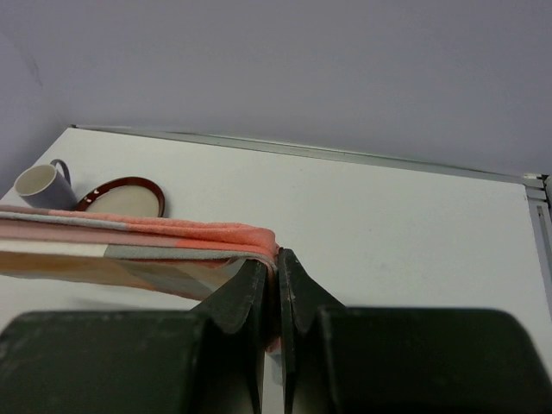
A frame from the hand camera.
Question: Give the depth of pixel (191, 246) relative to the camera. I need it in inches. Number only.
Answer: 5.7

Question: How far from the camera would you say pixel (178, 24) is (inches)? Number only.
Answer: 24.5

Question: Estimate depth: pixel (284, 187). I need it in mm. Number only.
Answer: 702

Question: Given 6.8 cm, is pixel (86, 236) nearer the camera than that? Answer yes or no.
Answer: no

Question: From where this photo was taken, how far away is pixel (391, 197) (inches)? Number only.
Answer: 25.9

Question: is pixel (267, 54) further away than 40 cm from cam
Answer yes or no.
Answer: yes

